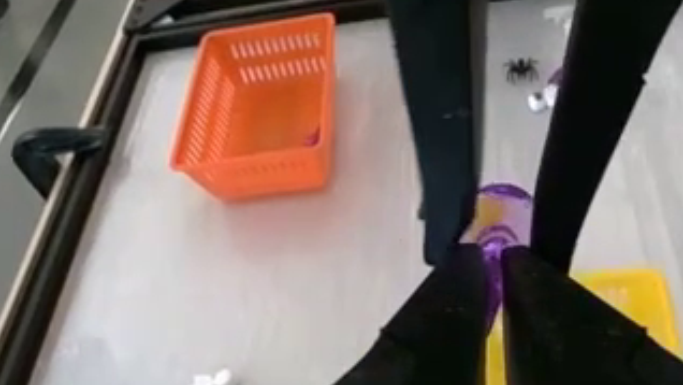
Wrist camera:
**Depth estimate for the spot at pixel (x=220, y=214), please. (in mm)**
542

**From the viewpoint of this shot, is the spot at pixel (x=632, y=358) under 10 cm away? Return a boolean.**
True

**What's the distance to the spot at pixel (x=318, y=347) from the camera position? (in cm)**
45.0

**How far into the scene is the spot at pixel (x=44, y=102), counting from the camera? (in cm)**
224.7

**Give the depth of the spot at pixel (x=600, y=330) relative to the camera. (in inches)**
2.9

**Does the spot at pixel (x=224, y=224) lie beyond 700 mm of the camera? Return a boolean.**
False

